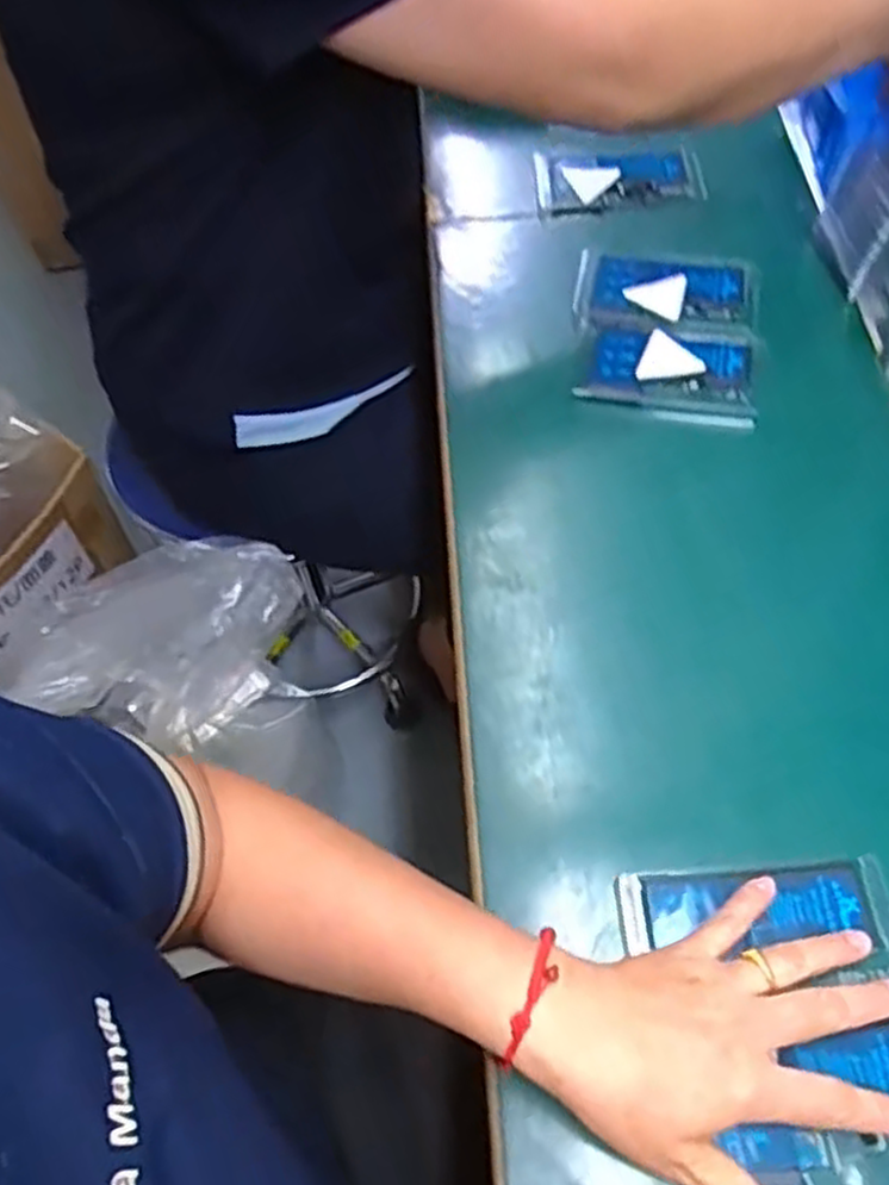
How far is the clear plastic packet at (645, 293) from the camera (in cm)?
64.7
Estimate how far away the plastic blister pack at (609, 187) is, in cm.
71.5
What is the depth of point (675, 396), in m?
0.610
